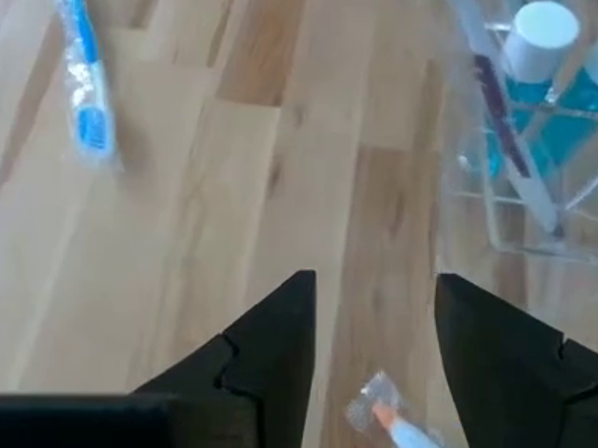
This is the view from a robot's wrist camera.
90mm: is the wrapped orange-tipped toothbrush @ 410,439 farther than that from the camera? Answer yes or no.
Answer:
yes
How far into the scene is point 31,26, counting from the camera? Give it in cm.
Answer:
30.9
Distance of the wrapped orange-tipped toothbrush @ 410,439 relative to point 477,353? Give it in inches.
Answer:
5.7
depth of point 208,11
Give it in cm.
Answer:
30.8
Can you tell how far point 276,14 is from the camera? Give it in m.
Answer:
0.304
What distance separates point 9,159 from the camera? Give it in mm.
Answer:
274
